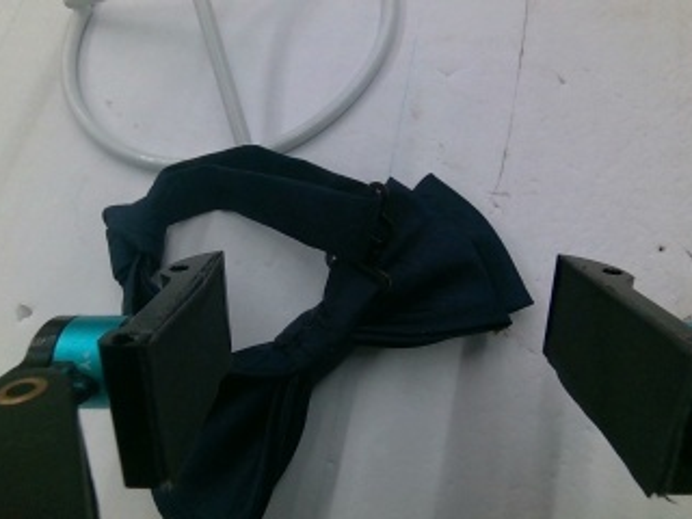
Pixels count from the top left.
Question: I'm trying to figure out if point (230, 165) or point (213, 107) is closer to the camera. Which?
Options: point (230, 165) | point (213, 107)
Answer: point (230, 165)

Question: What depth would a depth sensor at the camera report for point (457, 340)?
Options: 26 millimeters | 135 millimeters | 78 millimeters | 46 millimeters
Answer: 135 millimeters

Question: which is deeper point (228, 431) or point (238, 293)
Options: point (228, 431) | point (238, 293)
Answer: point (238, 293)

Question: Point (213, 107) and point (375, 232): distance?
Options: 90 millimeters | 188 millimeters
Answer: 90 millimeters

